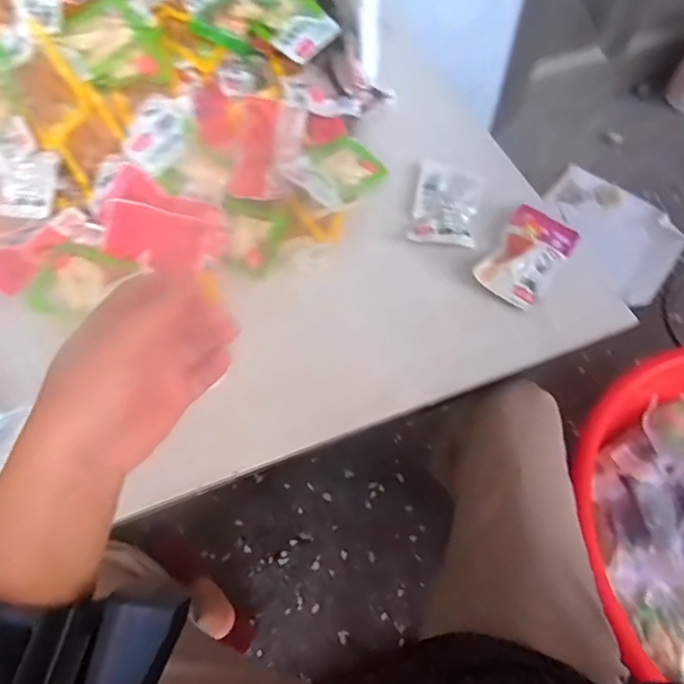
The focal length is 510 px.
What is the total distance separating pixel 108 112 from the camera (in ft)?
2.014

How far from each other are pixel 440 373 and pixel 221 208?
31.9 cm

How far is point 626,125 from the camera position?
134.4 cm

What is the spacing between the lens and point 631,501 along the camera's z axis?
77.8 centimetres

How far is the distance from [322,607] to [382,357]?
20.39 inches

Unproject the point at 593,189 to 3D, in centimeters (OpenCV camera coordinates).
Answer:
(63.2, -38.2, 126.1)

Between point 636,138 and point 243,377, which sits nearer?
point 243,377

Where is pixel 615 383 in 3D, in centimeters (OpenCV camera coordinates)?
(56.4, 8.5, 102.6)

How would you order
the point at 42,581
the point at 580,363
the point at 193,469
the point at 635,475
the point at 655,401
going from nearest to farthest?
1. the point at 42,581
2. the point at 193,469
3. the point at 635,475
4. the point at 655,401
5. the point at 580,363

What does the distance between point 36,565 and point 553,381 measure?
3.170 ft

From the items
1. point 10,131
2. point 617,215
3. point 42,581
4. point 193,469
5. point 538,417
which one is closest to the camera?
point 42,581

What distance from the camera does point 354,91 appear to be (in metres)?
0.675

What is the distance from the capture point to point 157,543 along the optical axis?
0.889 meters

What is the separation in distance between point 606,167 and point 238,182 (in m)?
1.162

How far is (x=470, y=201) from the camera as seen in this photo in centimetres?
63.2

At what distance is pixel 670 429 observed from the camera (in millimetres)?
885

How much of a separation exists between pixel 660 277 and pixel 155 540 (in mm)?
1172

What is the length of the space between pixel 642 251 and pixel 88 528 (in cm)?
128.1

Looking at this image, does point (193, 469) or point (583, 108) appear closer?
point (193, 469)

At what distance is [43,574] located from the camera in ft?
0.752

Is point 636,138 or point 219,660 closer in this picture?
point 219,660

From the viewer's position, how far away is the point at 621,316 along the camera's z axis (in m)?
0.548

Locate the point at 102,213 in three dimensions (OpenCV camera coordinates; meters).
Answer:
(-0.271, -0.146, 0.601)
